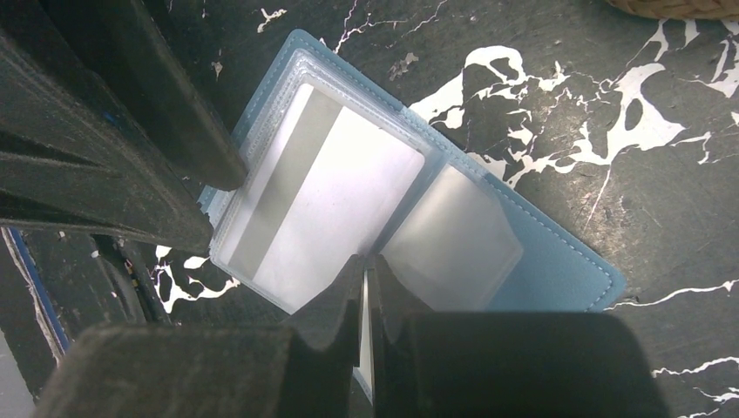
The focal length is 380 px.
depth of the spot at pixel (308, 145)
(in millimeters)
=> 145 mm.
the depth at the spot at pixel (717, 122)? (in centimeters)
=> 11.9 cm.
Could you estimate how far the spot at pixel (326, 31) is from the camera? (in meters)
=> 0.156 m.
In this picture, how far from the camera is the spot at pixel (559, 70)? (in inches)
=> 5.2 in.
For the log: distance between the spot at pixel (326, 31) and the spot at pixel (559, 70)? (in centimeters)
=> 9.2 cm.
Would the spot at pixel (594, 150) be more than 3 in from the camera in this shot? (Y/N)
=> Y.
